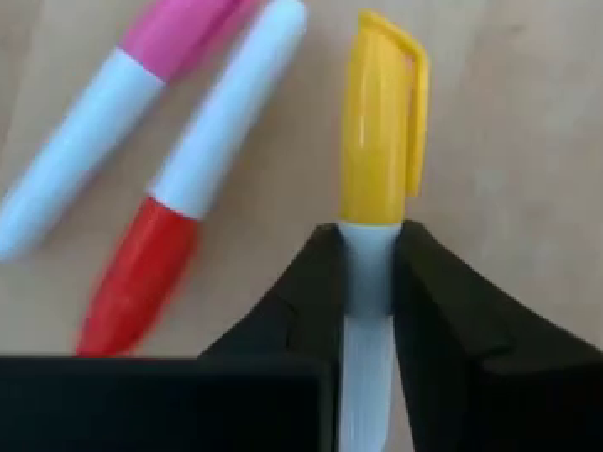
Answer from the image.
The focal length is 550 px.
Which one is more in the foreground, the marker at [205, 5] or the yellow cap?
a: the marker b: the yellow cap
b

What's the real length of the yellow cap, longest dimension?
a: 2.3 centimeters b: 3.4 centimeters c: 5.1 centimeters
b

